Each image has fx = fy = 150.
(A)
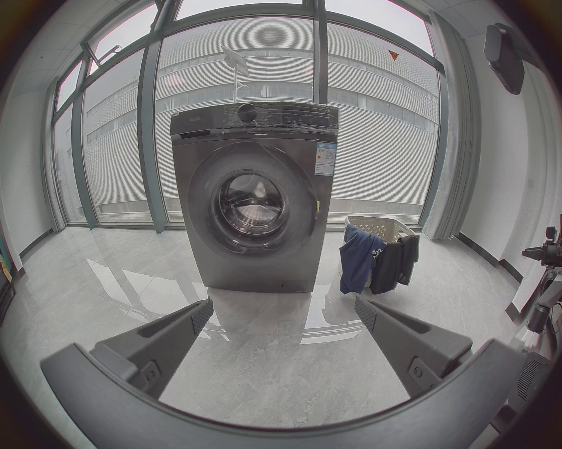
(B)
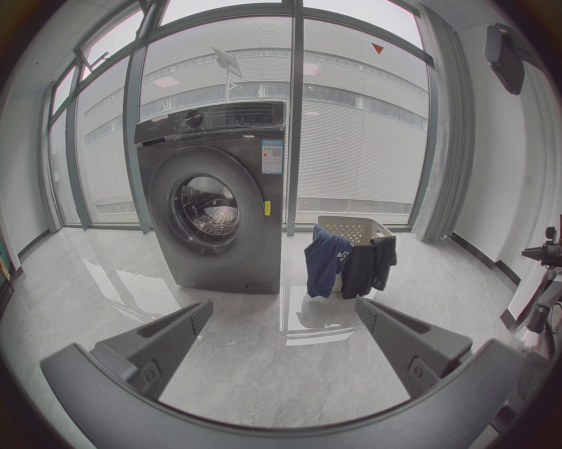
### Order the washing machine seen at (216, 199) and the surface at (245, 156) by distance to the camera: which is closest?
the surface at (245, 156)

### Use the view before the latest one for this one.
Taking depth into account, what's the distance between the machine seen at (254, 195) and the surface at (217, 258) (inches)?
around 13.4 inches

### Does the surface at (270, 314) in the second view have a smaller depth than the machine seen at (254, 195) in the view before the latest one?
no

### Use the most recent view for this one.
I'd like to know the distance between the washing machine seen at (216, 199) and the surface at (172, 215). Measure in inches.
around 7.9 inches

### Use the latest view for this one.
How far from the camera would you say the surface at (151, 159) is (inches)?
around 17.6 inches

